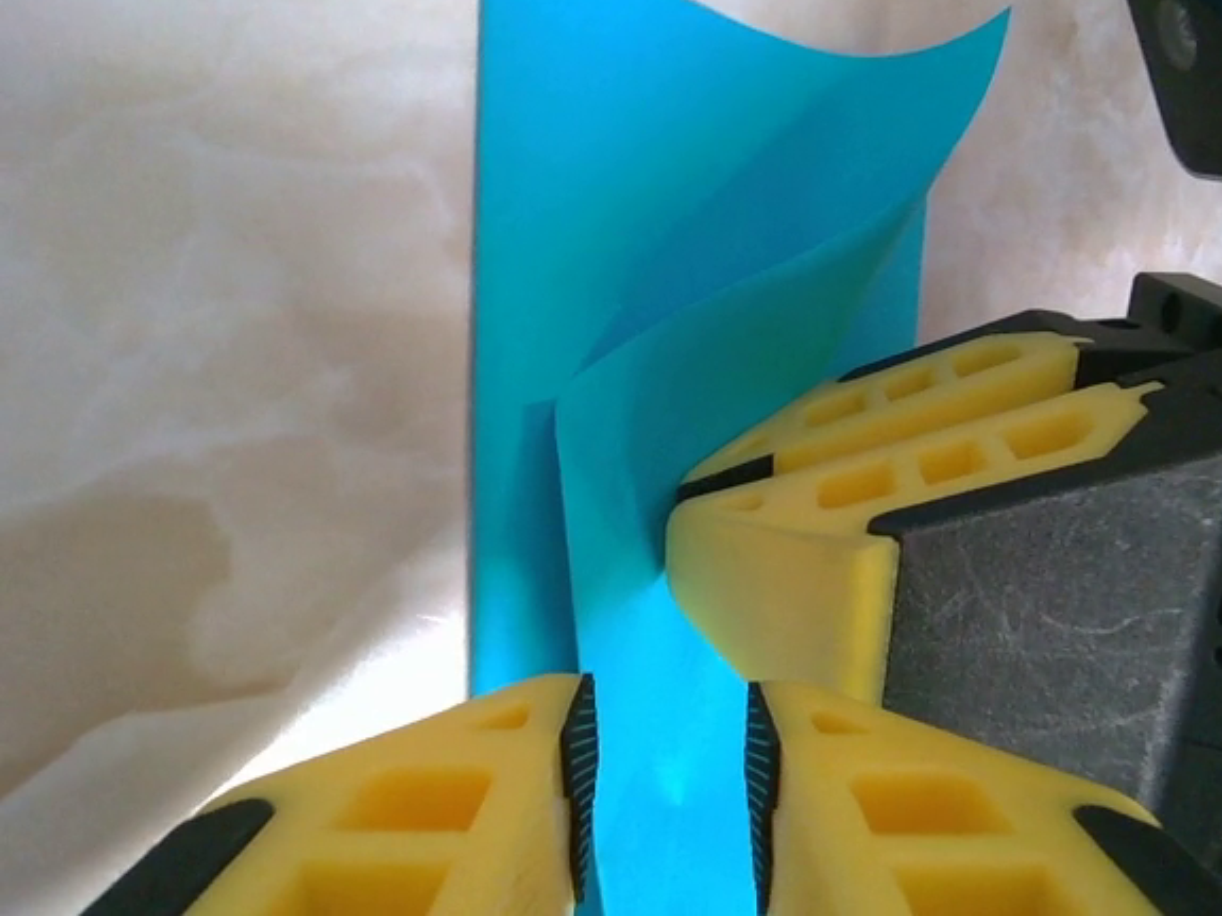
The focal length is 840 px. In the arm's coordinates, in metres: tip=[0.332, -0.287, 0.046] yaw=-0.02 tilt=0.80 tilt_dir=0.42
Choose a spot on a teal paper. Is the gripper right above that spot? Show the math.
Teal paper: at (702, 183)
Spot straight below the gripper: (522, 635)
Offset right in the picture ≈ 0.031 m
Offset up in the picture ≈ 0.064 m
Picture right, in the arm's axes = (cos(yaw), sin(yaw)) = (cos(-0.02), sin(-0.02)) = (1.000, -0.020)
Picture up, in the arm's axes = (-sin(yaw), cos(yaw)) = (0.020, 1.000)
Move = offset right * picture right + offset up * picture up = 0.031 * (1.000, -0.020) + 0.064 * (0.020, 1.000) = (0.032, 0.063) m
New position = tip + move = (0.332, -0.287) + (0.032, 0.063) = (0.364, -0.224) m
Length of the move = sqrt(0.032^2 + 0.063^2) = 0.071 m
Lined up (within 0.02 m)? 0.071 >= 0.02, so no
